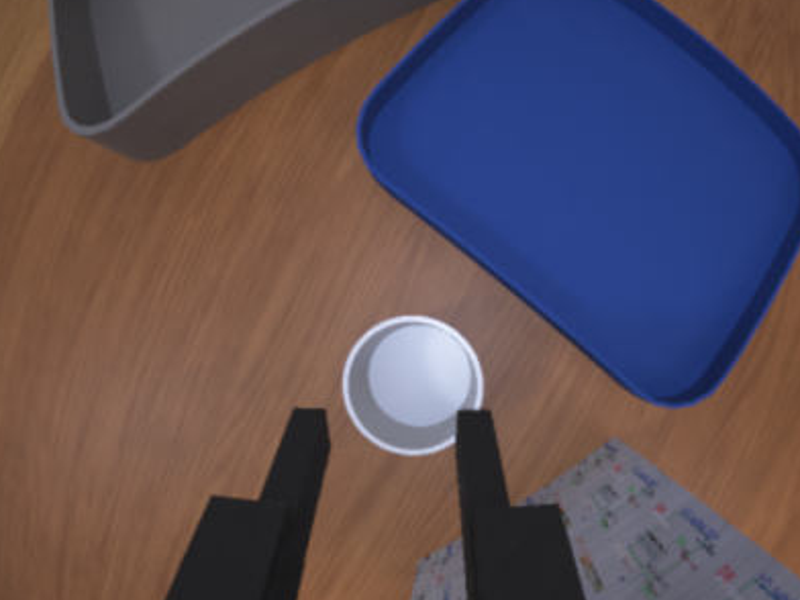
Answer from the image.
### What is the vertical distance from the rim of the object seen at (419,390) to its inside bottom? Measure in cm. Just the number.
4.1

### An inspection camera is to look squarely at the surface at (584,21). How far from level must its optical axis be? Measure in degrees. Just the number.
90

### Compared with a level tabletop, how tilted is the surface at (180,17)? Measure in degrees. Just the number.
0

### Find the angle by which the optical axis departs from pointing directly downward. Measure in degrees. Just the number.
8

